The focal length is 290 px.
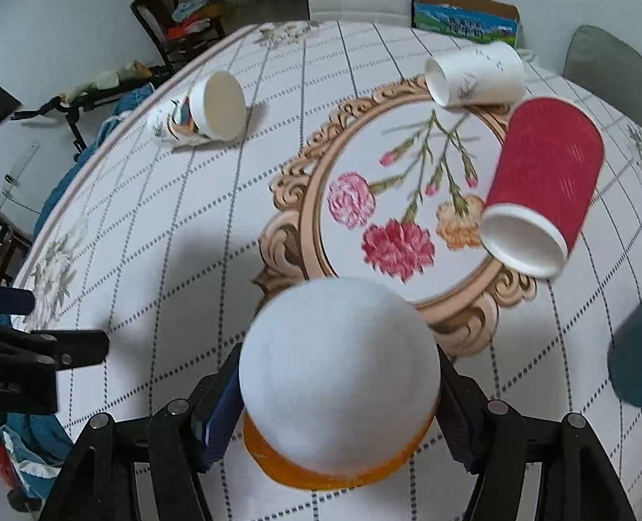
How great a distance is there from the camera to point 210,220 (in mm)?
226

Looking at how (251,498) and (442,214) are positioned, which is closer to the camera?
(251,498)

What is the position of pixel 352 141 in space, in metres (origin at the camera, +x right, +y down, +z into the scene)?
(0.027, -0.109, 0.251)

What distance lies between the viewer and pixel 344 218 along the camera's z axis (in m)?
0.210

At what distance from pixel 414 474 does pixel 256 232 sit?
0.634 ft

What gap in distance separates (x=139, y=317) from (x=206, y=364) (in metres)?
0.073

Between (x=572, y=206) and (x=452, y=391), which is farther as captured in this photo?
(x=572, y=206)

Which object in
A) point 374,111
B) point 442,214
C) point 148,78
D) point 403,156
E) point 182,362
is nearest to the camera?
point 182,362

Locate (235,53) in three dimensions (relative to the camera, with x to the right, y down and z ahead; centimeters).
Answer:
(-16.1, -37.6, 42.0)

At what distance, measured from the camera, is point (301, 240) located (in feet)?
0.675

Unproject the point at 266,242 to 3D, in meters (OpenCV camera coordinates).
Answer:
(-0.039, -0.013, 0.208)

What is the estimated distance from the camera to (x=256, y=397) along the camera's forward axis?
0.077 metres

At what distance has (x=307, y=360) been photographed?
76 millimetres

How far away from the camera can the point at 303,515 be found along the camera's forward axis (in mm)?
120

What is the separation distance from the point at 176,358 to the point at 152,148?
0.261 meters

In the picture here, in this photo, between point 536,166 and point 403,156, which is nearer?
point 536,166

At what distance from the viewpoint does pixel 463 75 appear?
20.9 centimetres

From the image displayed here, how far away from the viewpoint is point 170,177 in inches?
10.33

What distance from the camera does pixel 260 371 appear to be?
79 millimetres

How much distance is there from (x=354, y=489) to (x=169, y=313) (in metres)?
0.169

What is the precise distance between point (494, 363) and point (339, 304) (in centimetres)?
12.8

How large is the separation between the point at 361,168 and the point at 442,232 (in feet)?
0.281

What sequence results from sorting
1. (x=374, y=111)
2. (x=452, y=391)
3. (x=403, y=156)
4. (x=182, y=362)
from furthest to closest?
1. (x=374, y=111)
2. (x=403, y=156)
3. (x=182, y=362)
4. (x=452, y=391)
